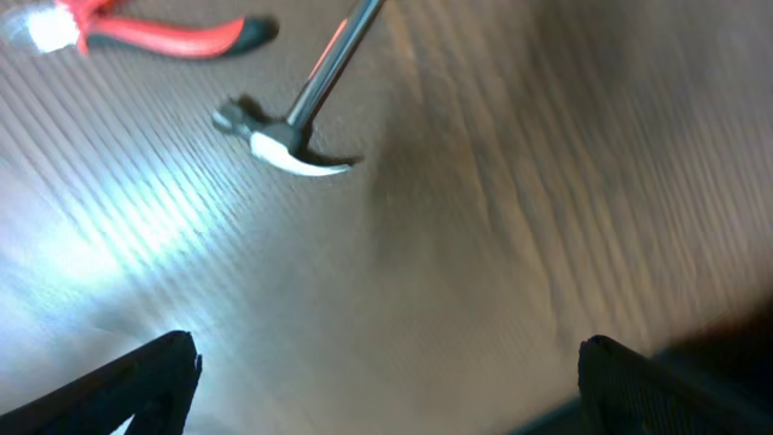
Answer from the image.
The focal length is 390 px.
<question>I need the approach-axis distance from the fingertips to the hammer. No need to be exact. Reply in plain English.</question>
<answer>Measured along the approach axis, the fingertips are short of the hammer by 11 cm.</answer>
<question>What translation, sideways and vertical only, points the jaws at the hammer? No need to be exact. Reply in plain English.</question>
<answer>The lateral and vertical move bringing the gripper in line with the hammer is 5 cm to the left and 2 cm up.</answer>
